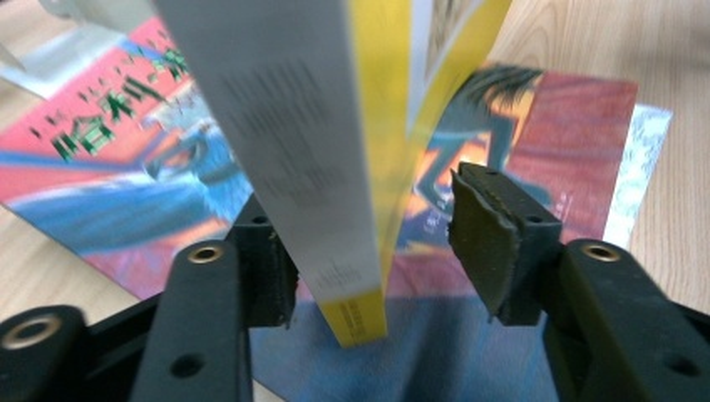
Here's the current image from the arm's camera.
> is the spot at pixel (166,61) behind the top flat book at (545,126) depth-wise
Yes
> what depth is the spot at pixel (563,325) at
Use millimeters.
Looks like 66 mm.
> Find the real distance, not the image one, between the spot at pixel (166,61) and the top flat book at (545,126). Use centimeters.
It comes to 18.2 cm.
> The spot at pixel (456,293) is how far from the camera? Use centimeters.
About 11.1 cm.
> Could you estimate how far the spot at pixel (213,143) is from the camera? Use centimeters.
About 15.5 cm.
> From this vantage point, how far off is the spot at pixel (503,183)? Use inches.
Approximately 3.5 in.
